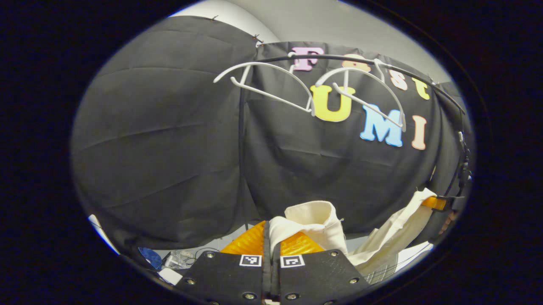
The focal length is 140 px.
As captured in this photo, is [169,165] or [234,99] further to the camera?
[234,99]

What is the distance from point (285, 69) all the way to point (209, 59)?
0.669m

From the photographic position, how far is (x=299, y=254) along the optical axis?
0.231 feet

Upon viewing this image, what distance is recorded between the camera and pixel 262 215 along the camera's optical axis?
1194 mm

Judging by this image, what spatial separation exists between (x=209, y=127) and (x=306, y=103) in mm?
752

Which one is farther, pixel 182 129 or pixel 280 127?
pixel 280 127

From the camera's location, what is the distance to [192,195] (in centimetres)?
80.3

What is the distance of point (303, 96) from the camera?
0.973 meters

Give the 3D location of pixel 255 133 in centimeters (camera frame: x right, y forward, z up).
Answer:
(-12.8, 111.3, 20.0)

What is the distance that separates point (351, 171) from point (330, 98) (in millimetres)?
651

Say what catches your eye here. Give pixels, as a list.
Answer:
- cream garment (314, 224)
- bare white hangers (271, 84)

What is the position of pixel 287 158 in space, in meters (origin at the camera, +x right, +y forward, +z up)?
(0.128, 1.044, -0.035)

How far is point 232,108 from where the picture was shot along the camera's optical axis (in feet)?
3.221

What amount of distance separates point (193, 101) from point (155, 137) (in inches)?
13.35

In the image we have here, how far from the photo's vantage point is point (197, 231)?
841mm

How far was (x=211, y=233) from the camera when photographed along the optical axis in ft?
3.147

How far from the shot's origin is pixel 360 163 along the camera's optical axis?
851 mm

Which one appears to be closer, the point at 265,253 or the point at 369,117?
the point at 265,253
